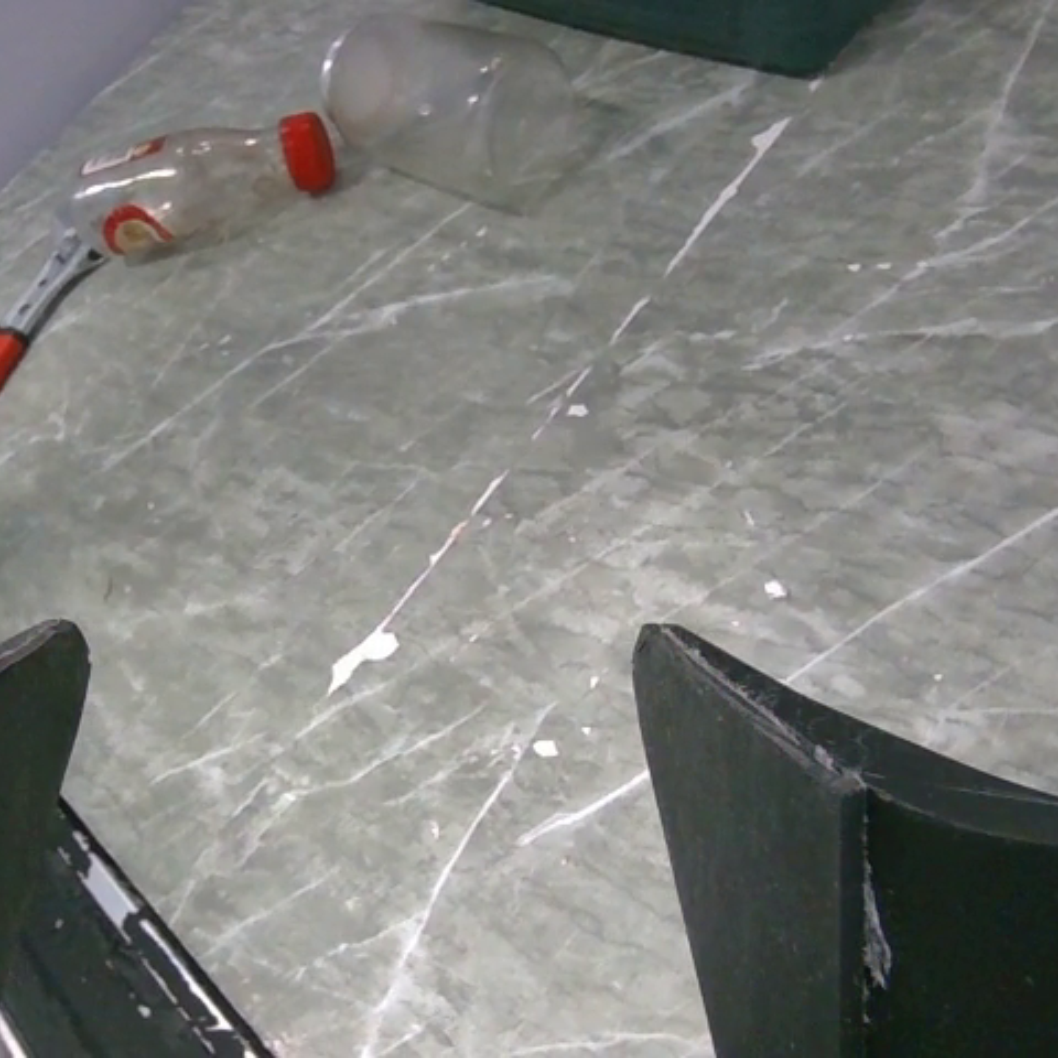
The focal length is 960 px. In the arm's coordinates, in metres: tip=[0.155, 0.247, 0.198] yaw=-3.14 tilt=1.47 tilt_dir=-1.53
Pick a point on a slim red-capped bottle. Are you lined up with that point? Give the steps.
Slim red-capped bottle: pixel (195, 188)
Where the gripper would land if lowered straight down: (625, 902)
Gap right in the picture ≈ -0.180 m
Gap up in the picture ≈ 0.383 m
Picture right, in the arm's axes = (cos(yaw), sin(yaw)) = (cos(-3.14), sin(-3.14)) = (-1.000, -0.002)
Picture up, in the arm's axes = (-sin(yaw), cos(yaw)) = (0.002, -1.000)
Move = gap right × picture right + gap up × picture up = -0.180 × (-1.000, -0.002) + 0.383 × (0.002, -1.000) = (0.181, -0.383) m
Goal = tip + move = (0.155, 0.247) + (0.181, -0.383) = (0.336, -0.136) m
Length of the move = √(0.181² + (-0.383)²) = 0.424 m
Lined up (within 0.02 m)? 0.424 ≥ 0.02, so no
